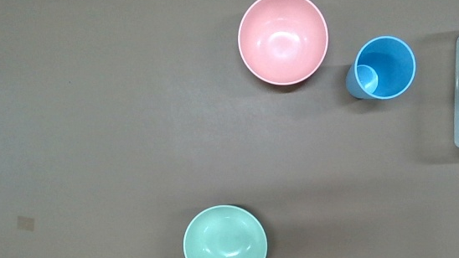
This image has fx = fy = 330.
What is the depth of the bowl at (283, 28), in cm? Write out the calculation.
Real span ≈ 13.5 cm
Opposite edges: (250, 70), (315, 6)
Apparent span = √((315 − 250)² + (70 − 6)²) = 91 px
Distance from the camera = focal length × real span ÷ apparent span = 330 × 13.5 ÷ 91 = 49.0 cm
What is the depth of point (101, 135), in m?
0.555
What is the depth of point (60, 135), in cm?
55.5
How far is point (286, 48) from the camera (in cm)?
52.8
